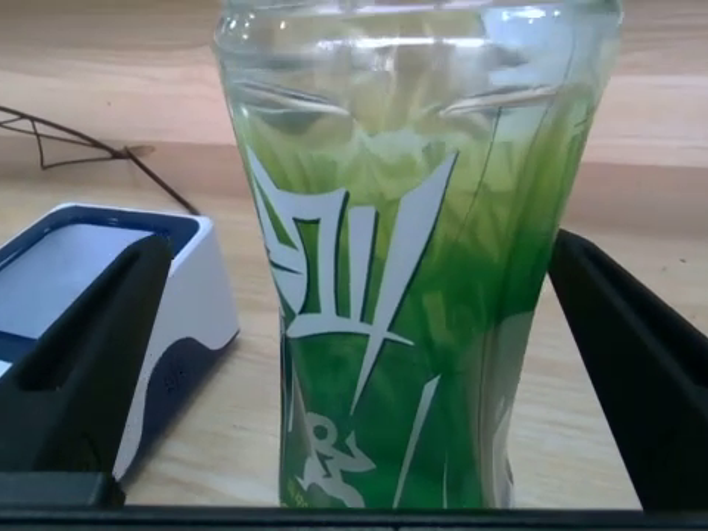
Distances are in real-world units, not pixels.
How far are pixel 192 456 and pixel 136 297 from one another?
5.48 inches

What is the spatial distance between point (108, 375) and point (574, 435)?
20.5 cm

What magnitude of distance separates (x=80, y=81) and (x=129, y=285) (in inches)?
22.69

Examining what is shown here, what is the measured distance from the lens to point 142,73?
0.528 meters

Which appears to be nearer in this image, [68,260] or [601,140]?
[68,260]

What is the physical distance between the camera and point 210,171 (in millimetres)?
483

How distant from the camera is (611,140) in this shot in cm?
44.1

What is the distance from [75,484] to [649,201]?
43.4cm

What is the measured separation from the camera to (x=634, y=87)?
1.356 feet

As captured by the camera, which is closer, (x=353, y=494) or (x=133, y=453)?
(x=353, y=494)

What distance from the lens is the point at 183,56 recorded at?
506 mm

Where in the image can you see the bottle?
[409, 280]

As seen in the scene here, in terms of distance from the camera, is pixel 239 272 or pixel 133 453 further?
pixel 239 272

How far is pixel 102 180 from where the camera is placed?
0.473m

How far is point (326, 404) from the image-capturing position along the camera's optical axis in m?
0.103

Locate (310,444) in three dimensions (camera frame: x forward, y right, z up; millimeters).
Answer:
(112, -10, -42)

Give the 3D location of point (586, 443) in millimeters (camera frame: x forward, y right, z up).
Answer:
(217, 102, -78)

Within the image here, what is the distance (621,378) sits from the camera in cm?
9.8

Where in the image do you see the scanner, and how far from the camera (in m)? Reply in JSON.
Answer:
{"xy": [62, 332], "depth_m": 0.085}
